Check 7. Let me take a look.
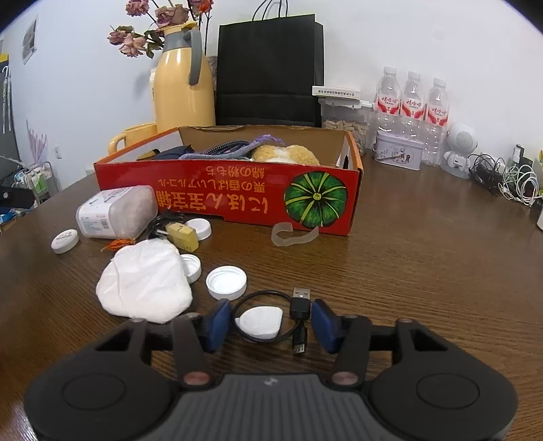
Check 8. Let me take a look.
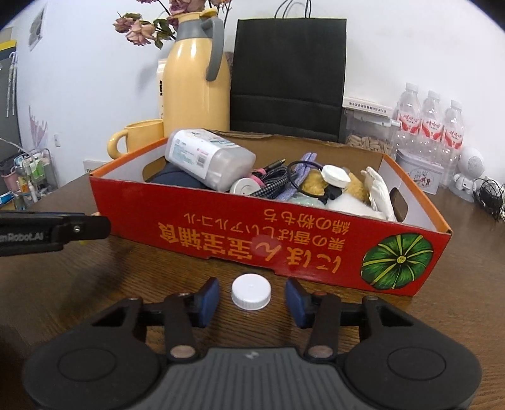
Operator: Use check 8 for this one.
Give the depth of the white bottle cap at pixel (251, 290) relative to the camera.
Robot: 16.6 cm
